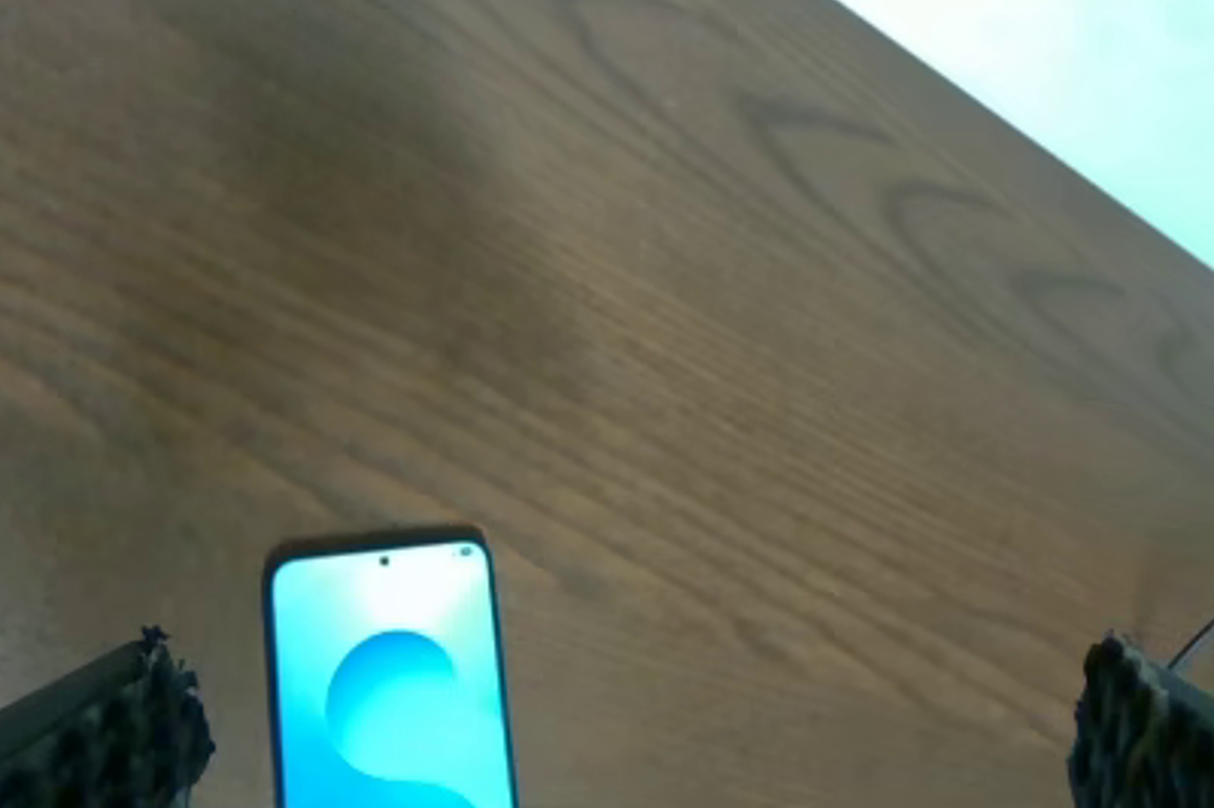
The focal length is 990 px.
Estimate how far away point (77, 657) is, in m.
0.279
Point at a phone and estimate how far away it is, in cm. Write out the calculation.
Position in the image: (380, 602)
Edge pixels: (274, 734), (507, 714)
Size in the image = √((507 − 274)² + (734 − 714)²) = 234 px
Actual size ≈ 7.4 cm
Distance = focal length × actual size ÷ size in the image = 990 × 7.4 ÷ 234 = 31.3 cm
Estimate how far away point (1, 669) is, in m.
0.269
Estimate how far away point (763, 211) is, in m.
0.467
